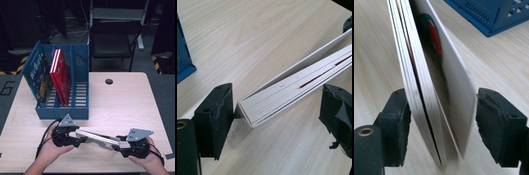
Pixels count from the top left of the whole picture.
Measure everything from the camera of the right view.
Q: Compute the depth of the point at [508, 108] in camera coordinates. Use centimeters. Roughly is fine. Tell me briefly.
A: 8 cm.
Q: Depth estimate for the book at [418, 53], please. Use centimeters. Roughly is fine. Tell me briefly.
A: Depth: 8 cm.
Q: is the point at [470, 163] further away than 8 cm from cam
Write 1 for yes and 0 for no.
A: 1
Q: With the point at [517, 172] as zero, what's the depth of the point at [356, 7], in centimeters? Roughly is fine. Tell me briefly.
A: 15 cm more distance.
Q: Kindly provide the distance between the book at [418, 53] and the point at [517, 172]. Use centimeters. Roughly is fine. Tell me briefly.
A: ~16 cm
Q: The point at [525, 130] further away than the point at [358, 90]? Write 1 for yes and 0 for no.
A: 0
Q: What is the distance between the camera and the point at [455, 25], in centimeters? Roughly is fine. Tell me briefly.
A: Maybe 30 cm.
